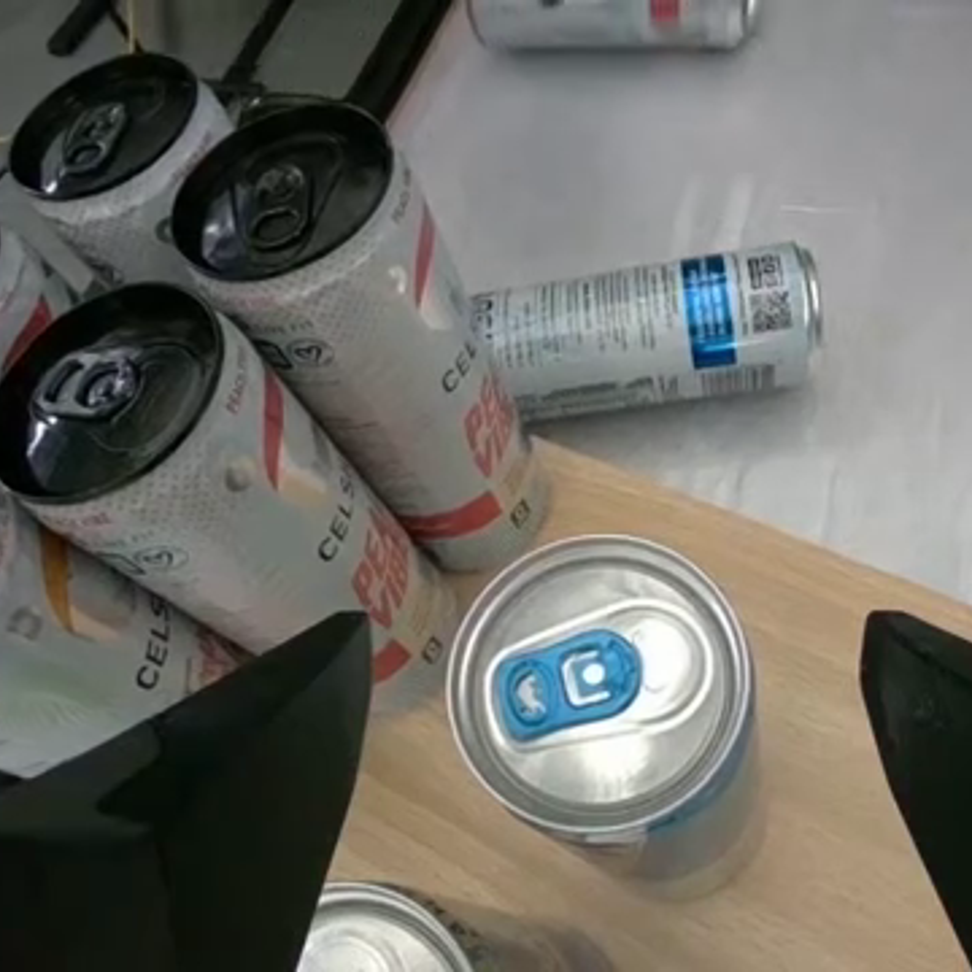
closest to end effector among the blue canned beverage near (603, 673) and the can near (309, 241)	The blue canned beverage
